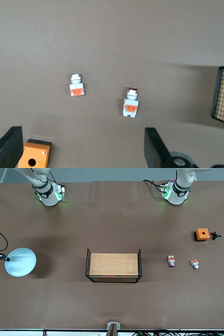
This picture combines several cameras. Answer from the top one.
how far left or right do the fingers have to go to be in line with the red button at [130, 104]
Use cm. Answer: Approximately 11 centimeters to the right.
how much further does the gripper need to advance to be level with the red button at [130, 104]
Use cm. Answer: 42 centimeters from the fingertips.
